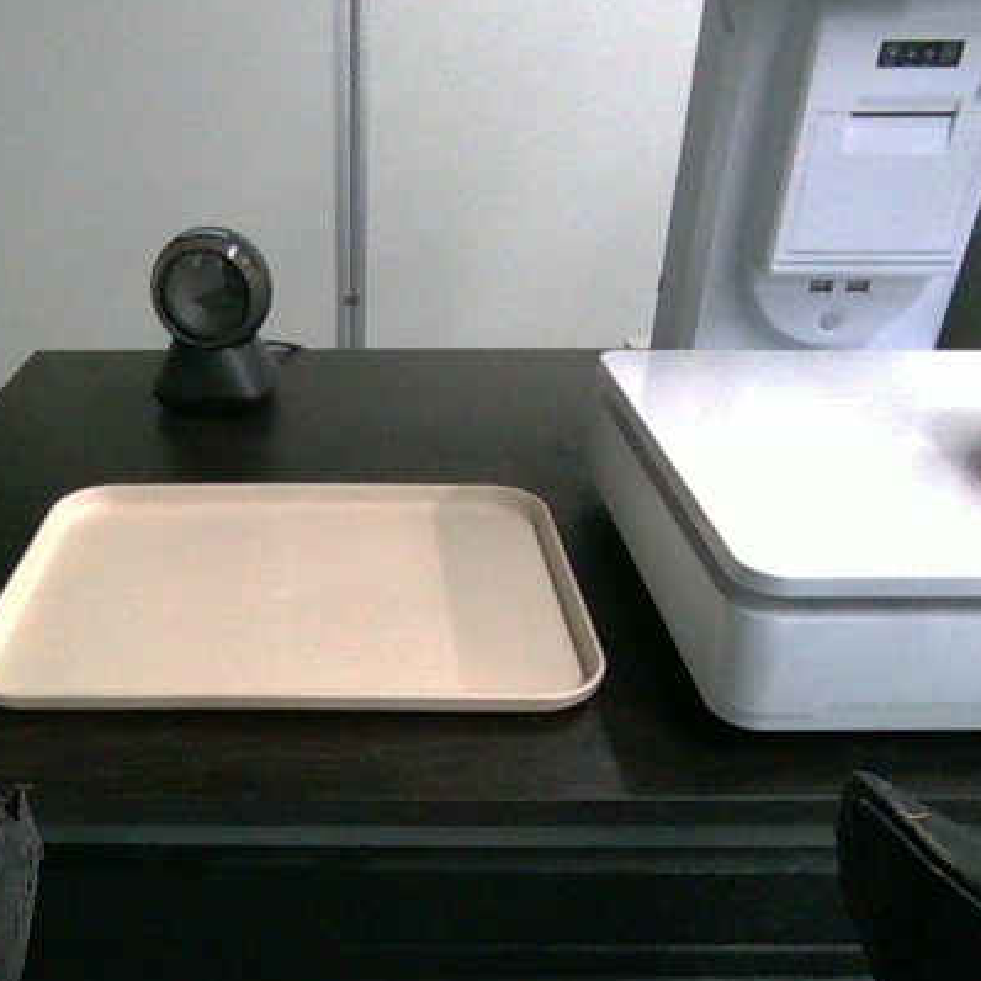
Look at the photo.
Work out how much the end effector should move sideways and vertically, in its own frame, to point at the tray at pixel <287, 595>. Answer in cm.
In gripper coordinates, pointing the fingers straight at the tray at pixel <287, 595> calls for a shift of 3.8 cm left and 20.6 cm down.
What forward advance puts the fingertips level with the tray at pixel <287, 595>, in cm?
The approach-axis offset between the TCP and the tray at pixel <287, 595> is 38.2 cm.
